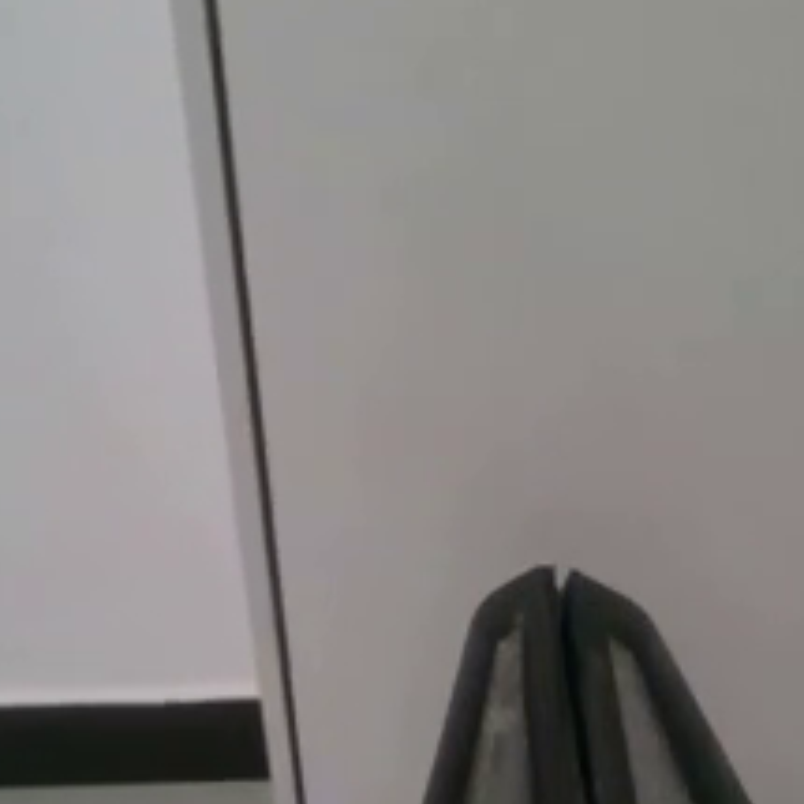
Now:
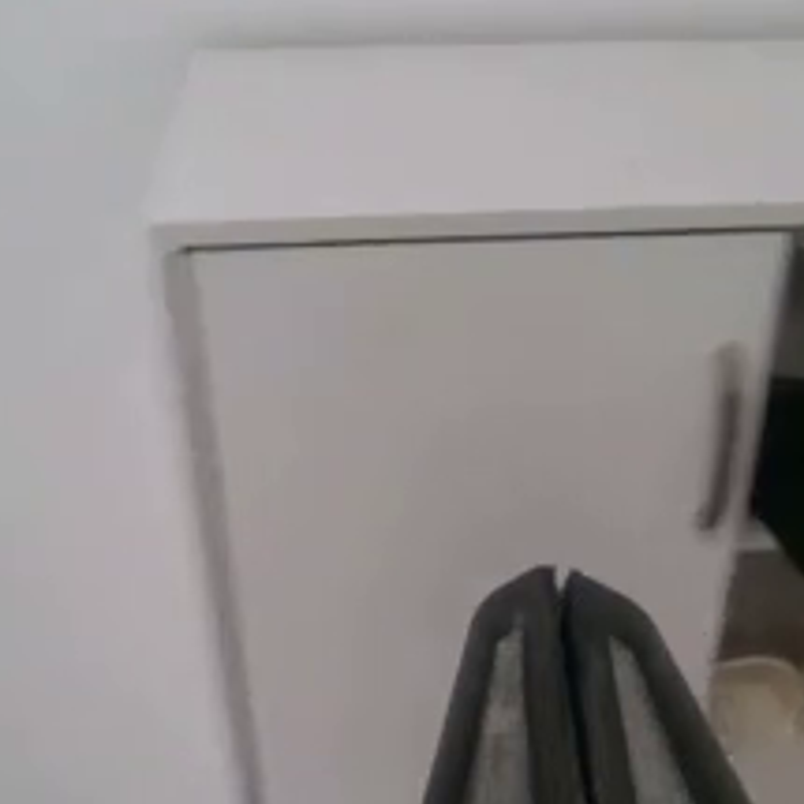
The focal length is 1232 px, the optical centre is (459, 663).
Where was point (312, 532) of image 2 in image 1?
out of view
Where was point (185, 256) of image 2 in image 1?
out of view
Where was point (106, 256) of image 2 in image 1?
out of view
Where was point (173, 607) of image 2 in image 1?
[170, 264]
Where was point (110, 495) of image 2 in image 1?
[80, 69]
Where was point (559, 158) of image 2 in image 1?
out of view
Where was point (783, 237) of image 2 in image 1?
out of view
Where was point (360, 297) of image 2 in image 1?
out of view
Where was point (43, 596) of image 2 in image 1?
out of view
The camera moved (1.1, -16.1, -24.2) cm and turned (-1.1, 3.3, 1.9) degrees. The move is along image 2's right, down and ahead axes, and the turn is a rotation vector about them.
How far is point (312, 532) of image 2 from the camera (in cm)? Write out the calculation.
Match in image 1: out of view, so can't triangulate
Depth ≈ 49.5 cm
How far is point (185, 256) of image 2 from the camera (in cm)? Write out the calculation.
Match in image 1: out of view, so can't triangulate
Depth ≈ 41.7 cm
